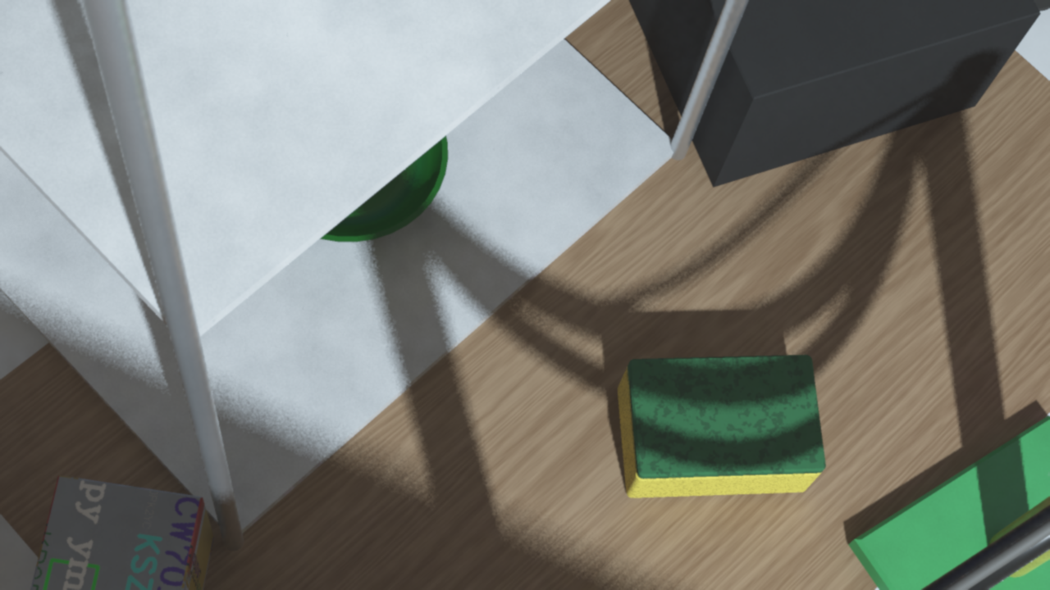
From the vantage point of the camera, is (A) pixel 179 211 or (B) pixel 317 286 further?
(B) pixel 317 286

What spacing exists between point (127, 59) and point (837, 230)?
0.573 meters

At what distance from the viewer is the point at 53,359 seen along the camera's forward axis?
837 mm

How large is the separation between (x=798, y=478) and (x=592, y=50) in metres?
0.260

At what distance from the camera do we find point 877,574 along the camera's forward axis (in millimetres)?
824

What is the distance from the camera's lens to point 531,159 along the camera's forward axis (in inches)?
35.24

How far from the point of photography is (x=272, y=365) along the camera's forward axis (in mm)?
840

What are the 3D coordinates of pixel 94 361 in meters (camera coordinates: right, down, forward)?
(-0.206, 0.032, 0.832)

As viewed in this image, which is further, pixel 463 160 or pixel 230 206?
pixel 463 160

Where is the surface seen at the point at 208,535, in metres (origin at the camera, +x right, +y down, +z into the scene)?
(-0.144, 0.109, 0.790)

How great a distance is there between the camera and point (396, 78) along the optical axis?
0.609 metres

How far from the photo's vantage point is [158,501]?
0.743m

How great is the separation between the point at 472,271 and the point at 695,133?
0.141 m

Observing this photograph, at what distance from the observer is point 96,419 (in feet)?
2.716

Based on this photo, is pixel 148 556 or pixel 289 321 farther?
pixel 289 321

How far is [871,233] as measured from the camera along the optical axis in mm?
905

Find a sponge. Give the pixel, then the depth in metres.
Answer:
[719,425], 0.815 metres

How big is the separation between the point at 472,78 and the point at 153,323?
295 mm
